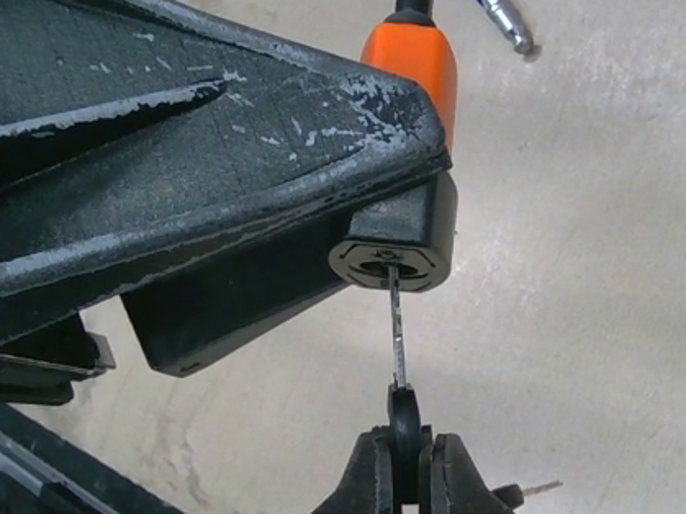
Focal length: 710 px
1. Point (429, 266) or point (549, 36): which one is nearer the camera? Answer in a sentence.
Point (429, 266) is nearer.
2. How far away from the viewer does point (200, 141) sit? Tell me briefly.
About 11.6 centimetres.
3. Which of these is closer to the viewer: point (184, 351) or point (473, 71)? Answer in a sentence.
That would be point (184, 351).
4. I want to know how far point (403, 393) is from the camera. Answer in a sentence.
I'd estimate 13.5 centimetres.
5. For this image, determine the depth of point (63, 138). Answer in a sentence.
I'd estimate 11.3 centimetres.
6. How far is point (184, 351) located from point (549, 36)? Tell me briefly.
~22.4 centimetres
7. Please determine how far apart point (403, 393) and point (63, 138) are. Tell me briefly.
approx 7.2 centimetres
